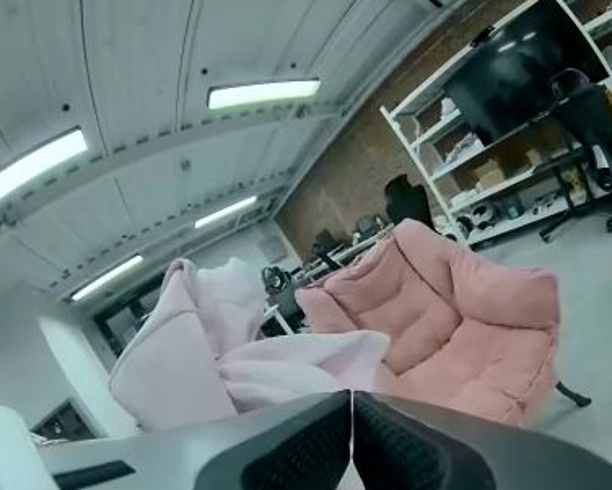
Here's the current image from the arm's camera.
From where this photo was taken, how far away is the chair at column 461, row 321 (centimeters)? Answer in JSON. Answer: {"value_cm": 77}
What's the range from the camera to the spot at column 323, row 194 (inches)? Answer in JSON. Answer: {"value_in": 196}
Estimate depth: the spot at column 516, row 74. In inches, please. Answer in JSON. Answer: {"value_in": 53}
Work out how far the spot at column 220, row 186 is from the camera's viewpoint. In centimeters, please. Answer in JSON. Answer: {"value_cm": 435}
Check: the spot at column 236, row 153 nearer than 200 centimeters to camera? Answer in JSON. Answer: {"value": false}
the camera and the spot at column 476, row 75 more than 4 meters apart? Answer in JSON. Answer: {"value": false}
